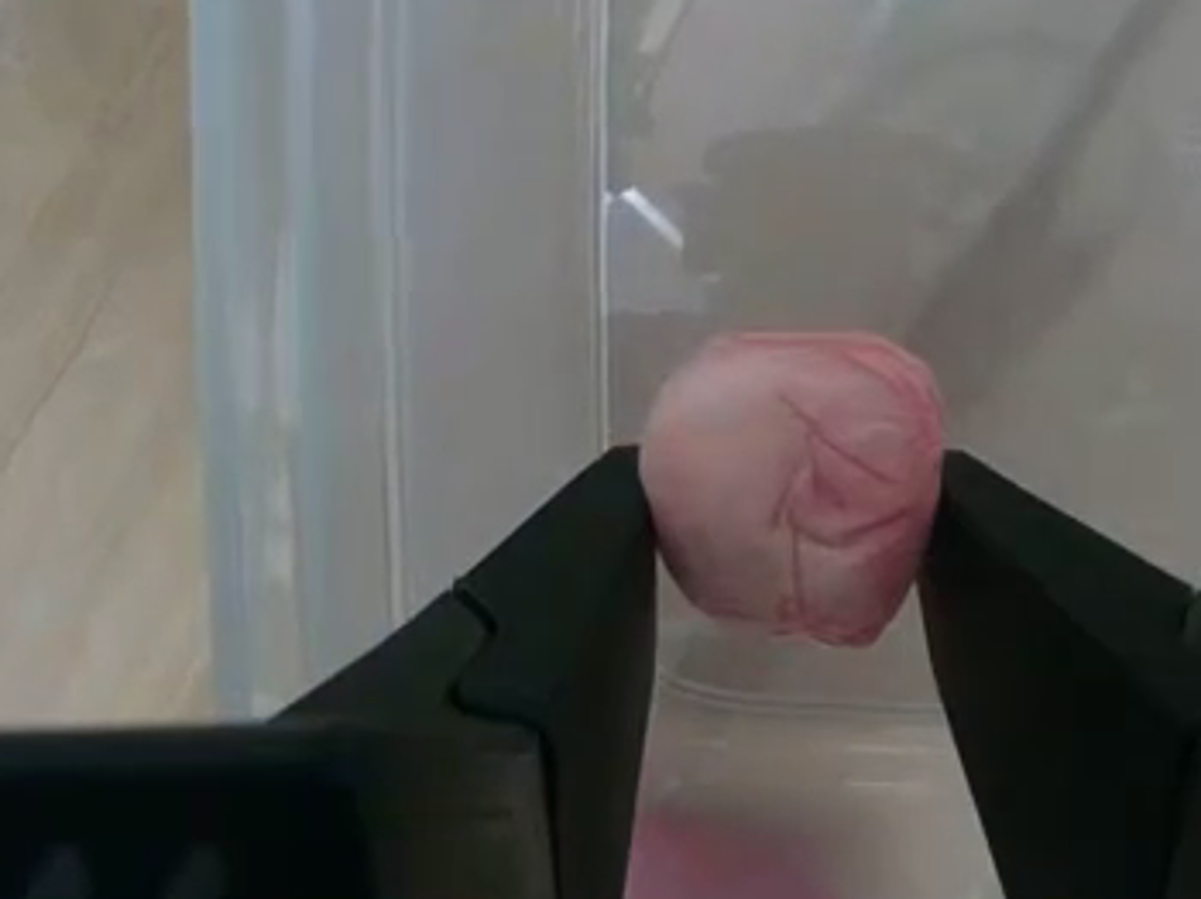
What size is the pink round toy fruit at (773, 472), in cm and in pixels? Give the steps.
Real size ≈ 2.5 cm
Opposite edges: (642, 445), (934, 507)
Apparent size = √((934 - 642)² + (507 - 445)²) = 299 px
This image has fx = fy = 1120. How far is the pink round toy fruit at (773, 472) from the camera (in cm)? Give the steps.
Depth = focal length · real size / apparent size = 1120 · 2.5 / 299 = 9.4 cm
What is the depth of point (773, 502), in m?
0.091
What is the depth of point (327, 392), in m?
0.130
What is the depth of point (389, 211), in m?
0.128
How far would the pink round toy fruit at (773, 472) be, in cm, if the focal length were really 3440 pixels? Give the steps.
Depth = focal length · real size / apparent size = 3440 · 2.5 / 299 = 28.8 cm
